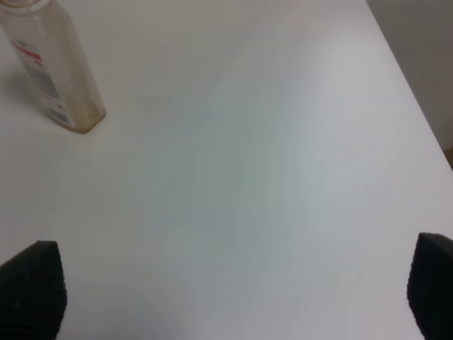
Gripper-to-bottle at x=53, y=71 alignment offset, please. Tell me briefly. It may not be in the frame, in which case answer 'None'.
Answer:
Jog 147 millimetres left and 15 millimetres up.
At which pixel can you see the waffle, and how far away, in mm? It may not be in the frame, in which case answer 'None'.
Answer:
None
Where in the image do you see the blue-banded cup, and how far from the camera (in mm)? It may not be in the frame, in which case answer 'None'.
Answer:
None
